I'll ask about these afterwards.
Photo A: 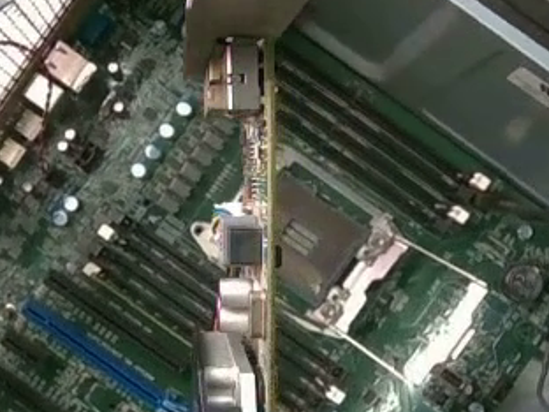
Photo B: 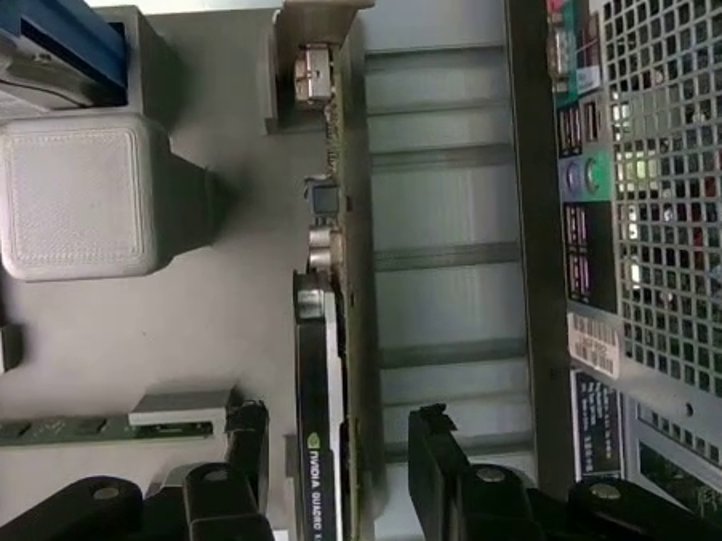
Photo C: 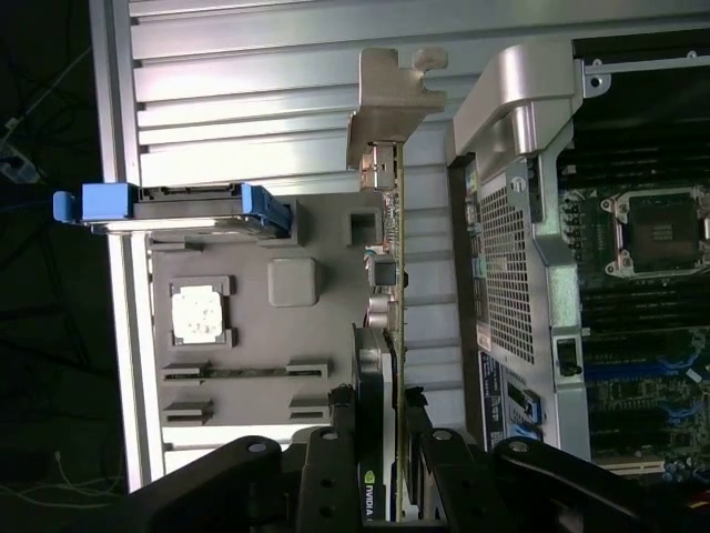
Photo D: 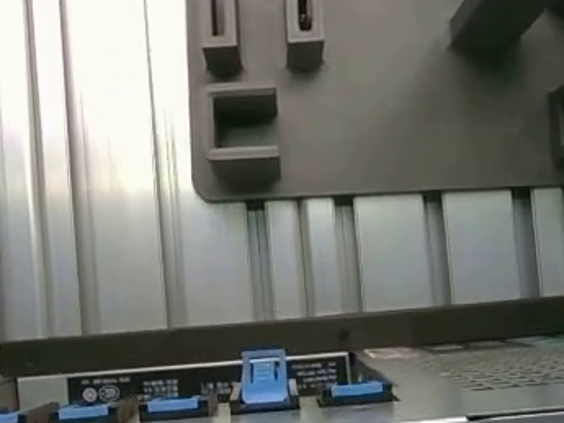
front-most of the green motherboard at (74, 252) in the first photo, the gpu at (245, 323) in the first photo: the gpu
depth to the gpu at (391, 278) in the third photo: 15.2 cm
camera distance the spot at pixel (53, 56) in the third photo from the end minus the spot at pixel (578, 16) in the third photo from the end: -6.2 cm
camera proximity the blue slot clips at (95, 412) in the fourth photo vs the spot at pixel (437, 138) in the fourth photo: the blue slot clips at (95, 412) in the fourth photo
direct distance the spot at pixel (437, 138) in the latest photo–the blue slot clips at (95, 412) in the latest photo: 20.6 cm
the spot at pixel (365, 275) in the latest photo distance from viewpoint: 28.9 cm
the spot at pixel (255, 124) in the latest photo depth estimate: 28.5 cm
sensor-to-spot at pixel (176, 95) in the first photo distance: 37.8 cm
